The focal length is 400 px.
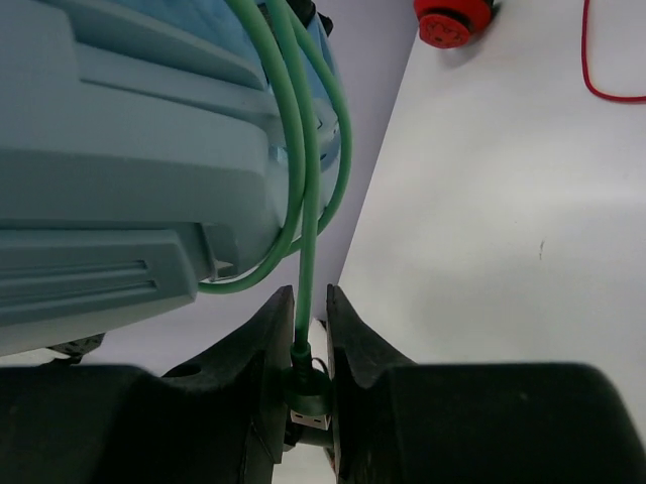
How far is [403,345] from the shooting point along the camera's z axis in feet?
1.427

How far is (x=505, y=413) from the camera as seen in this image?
1.20 inches

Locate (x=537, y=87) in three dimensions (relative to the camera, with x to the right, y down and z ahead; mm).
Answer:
(180, -134, 334)

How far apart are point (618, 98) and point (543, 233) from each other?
0.096 meters

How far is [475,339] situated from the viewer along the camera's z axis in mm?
323

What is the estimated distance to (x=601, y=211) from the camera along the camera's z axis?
0.243 metres

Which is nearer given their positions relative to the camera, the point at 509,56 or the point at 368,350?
the point at 368,350

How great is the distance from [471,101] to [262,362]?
43.4 centimetres

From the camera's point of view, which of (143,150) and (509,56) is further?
(509,56)

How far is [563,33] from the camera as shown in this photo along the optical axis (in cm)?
32.0

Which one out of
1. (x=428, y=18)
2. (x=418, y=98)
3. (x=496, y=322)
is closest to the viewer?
(x=496, y=322)

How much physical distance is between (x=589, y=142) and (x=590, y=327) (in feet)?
0.410

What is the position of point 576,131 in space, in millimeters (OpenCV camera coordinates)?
(178, -80, 279)

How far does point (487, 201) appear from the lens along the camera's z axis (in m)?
0.360

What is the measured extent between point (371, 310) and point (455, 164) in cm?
22.2

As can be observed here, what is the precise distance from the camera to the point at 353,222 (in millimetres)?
758

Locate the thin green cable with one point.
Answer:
(308, 193)

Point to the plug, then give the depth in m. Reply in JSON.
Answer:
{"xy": [311, 394], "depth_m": 0.109}

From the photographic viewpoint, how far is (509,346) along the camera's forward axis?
28.5 cm

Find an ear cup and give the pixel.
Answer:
[132, 171]
